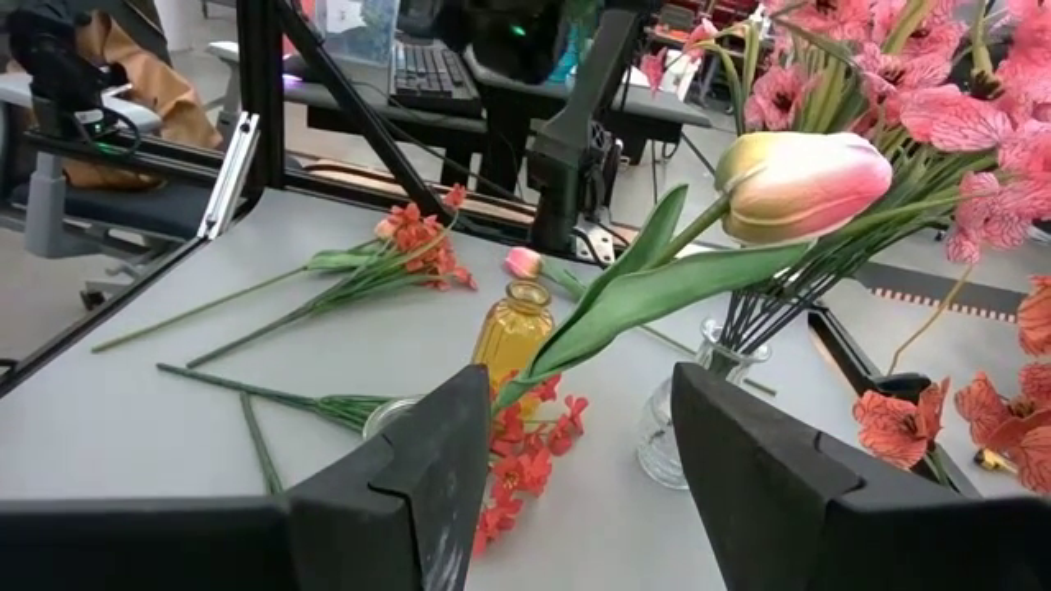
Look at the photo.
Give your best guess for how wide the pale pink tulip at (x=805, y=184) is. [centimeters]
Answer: 3.0 cm
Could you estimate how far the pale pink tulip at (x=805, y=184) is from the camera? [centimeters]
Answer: 14.0 cm
